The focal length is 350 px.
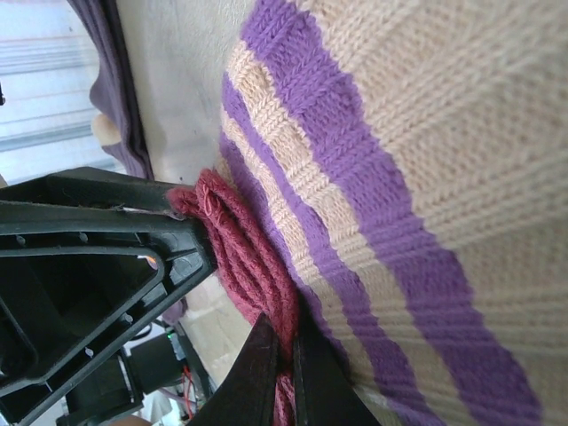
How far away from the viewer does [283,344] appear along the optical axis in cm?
7.7

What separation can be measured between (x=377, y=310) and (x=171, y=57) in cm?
12.2

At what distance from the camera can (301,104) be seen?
61 millimetres

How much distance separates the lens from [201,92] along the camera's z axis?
120 mm

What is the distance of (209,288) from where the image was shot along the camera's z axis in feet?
0.710

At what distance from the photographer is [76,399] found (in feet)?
1.267

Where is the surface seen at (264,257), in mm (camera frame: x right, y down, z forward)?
(-4, 11, 82)

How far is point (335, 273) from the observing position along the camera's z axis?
0.233ft

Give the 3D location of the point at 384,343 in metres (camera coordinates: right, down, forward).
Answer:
(0.020, 0.026, 0.068)

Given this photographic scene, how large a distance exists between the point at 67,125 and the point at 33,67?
0.098 m

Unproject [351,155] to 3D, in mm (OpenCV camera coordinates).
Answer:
(11, -9, 56)

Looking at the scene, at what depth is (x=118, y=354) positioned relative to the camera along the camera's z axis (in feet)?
1.408

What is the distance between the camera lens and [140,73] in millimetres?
196

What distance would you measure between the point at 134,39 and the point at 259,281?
16.4 cm

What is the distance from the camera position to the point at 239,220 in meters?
0.086

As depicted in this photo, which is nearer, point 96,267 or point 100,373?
point 96,267

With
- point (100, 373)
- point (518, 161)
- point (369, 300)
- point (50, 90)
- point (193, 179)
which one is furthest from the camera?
point (50, 90)

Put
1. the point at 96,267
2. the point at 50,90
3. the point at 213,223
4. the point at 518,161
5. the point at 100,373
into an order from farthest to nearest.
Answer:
the point at 50,90, the point at 100,373, the point at 96,267, the point at 213,223, the point at 518,161

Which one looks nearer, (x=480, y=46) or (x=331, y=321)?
(x=480, y=46)

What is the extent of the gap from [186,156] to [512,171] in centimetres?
14.5

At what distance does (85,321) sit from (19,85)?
24.33 inches

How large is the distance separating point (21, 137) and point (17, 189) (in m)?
0.583

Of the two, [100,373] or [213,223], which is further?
[100,373]
